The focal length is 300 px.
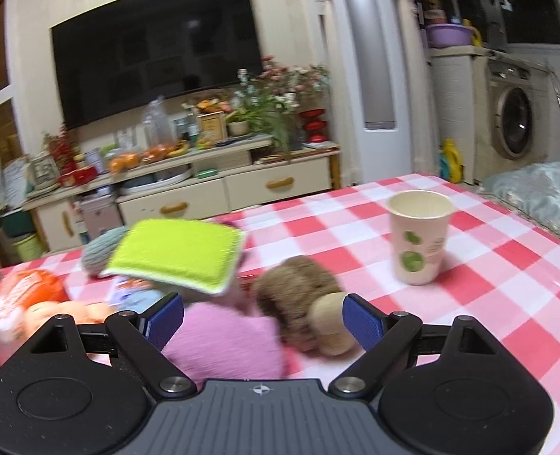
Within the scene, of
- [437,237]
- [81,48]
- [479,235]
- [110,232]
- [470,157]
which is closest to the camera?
[437,237]

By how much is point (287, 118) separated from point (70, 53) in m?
1.267

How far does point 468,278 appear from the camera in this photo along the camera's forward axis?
275mm

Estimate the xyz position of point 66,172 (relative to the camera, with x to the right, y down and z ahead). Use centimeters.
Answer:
(-112.6, -29.3, 127.4)

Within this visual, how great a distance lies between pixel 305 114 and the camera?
5.043 feet

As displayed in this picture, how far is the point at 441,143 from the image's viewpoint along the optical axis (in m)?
1.637

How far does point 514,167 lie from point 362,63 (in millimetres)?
1173

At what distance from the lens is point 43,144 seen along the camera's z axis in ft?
4.217

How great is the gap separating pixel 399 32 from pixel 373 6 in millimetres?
170

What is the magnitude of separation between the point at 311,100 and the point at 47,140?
5.069 ft

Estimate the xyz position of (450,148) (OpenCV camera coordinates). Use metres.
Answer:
(1.053, -0.485, 1.581)

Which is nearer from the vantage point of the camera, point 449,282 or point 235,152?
point 449,282

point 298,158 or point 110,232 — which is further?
point 298,158

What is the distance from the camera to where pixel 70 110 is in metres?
1.239

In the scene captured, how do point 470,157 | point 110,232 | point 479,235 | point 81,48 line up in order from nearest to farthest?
point 479,235 → point 110,232 → point 81,48 → point 470,157

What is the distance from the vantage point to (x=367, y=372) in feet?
0.208

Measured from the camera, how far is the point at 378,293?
0.939 ft

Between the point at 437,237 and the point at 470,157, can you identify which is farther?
the point at 470,157

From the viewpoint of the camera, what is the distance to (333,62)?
128.0cm

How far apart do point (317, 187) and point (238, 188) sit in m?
0.393

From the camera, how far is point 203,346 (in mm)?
195

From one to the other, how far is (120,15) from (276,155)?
116.2 cm

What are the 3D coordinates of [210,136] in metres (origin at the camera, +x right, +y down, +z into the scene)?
(-0.334, -0.437, 1.368)
